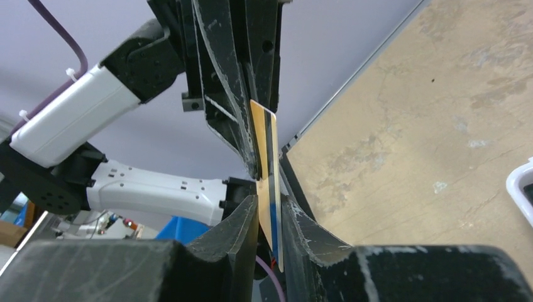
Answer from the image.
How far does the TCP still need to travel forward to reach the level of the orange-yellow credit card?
about 3.0 cm
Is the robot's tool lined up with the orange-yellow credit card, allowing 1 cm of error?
no
